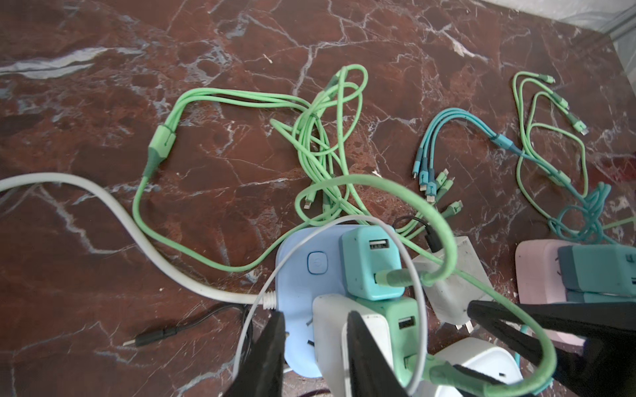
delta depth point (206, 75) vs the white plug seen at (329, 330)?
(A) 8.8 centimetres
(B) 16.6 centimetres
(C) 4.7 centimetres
(A) 8.8 centimetres
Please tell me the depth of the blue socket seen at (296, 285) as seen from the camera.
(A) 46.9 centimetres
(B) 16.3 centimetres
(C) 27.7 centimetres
(B) 16.3 centimetres
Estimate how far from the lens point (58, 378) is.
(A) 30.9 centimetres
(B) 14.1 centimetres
(B) 14.1 centimetres
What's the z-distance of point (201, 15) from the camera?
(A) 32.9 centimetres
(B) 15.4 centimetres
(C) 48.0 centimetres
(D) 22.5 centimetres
(D) 22.5 centimetres
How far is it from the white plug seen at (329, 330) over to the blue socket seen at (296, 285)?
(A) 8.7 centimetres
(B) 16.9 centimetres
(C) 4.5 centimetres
(C) 4.5 centimetres
